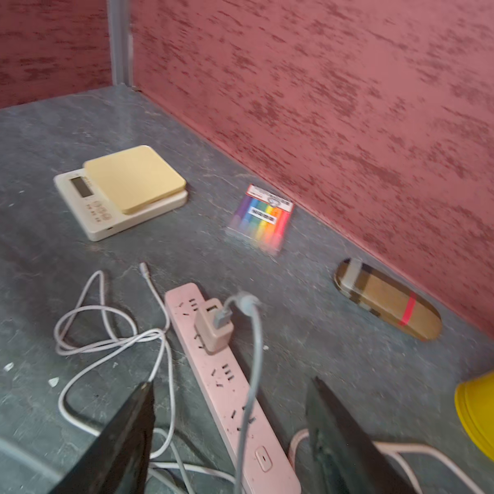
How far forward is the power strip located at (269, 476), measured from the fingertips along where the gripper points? About 3.0 inches.
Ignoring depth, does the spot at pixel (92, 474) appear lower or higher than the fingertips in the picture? Lower.
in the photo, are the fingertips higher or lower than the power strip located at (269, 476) Higher.
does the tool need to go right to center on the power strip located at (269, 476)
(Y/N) Y.
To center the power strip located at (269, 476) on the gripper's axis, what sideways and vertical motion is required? Right 1.6 inches, down 8.0 inches.
